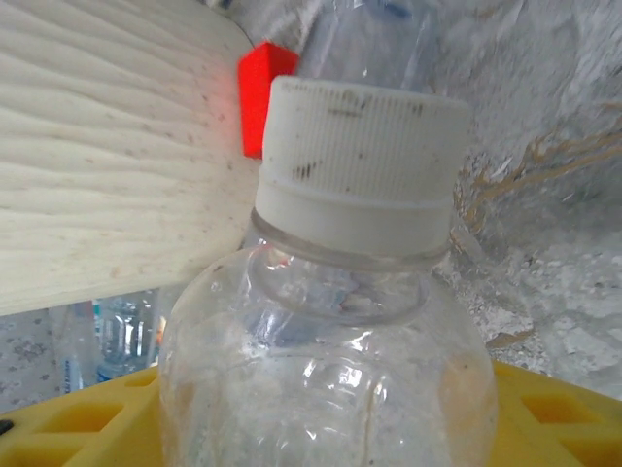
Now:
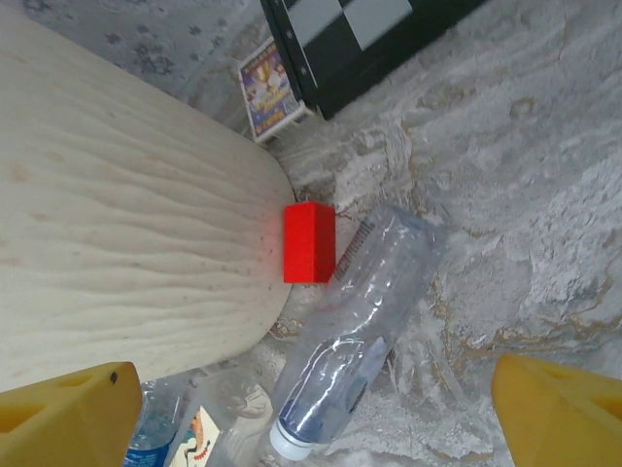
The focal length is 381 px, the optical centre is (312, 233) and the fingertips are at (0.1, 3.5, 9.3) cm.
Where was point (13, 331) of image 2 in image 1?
out of view
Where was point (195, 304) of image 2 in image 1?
[110, 172]
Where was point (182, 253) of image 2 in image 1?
[70, 95]
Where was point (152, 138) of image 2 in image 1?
out of view
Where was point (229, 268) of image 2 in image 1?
[156, 128]
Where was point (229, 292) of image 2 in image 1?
[164, 163]
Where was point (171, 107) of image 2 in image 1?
out of view
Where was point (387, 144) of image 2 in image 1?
out of view
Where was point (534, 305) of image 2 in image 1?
[585, 88]
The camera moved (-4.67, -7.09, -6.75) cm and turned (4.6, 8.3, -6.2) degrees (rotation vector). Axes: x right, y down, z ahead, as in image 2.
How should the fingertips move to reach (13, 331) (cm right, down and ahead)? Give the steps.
In image 1: out of view, so can't triangulate
Depth ≈ 15.7 cm
Right of the camera ≈ -12.5 cm
Down from the camera ≈ 4.1 cm
Offset = (right, down, depth) - fingertips = (-12.5, 4.1, 15.7) - (0.1, 3.5, 9.3) = (-12.6, 0.6, 6.4) cm
Between the fingers? no
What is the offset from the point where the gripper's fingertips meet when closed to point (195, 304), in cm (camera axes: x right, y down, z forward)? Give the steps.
In image 1: (110, 172)
Lens distortion: small
With the camera's turn undone = (110, 172) rotated by (-4.6, -8.3, 6.2) degrees = (43, 173)
Parallax in x = 43 - 195 = -152 px
Pixels from centre = 43 - 312 = -269 px
Depth = (focal length × move right - pixels from centre × move ahead) / parallax = (381 × (-4.67) - (-269) × (-6.75)) / (-152) = (-1779.27 - 1815.75) / (-152) = -3595.02 / (-152) = 23.7 cm
Right of the camera = (x - centre x) × depth / focal length = (195 - 312) × 23.7 / 381 = -7.3 cm
Down from the camera = (y - centre y) × depth / focal length = (304 - 233) × 23.7 / 381 = 4.4 cm
Offset = (right, down, depth) - fingertips = (-7.3, 4.4, 23.7) - (0.1, 3.5, 9.3) = (-7.4, 0.9, 14.4) cm
Between the fingers? no
